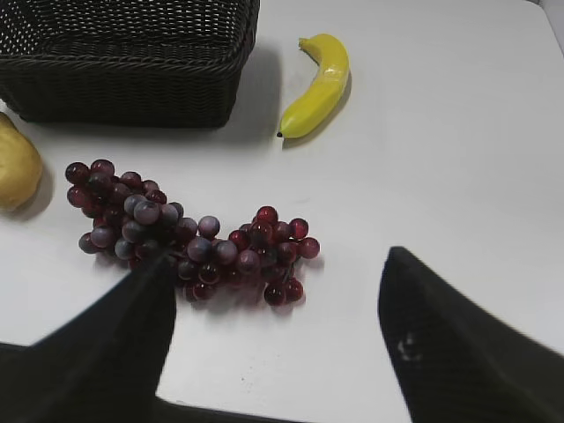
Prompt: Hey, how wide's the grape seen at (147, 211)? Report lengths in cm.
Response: 1.9 cm.

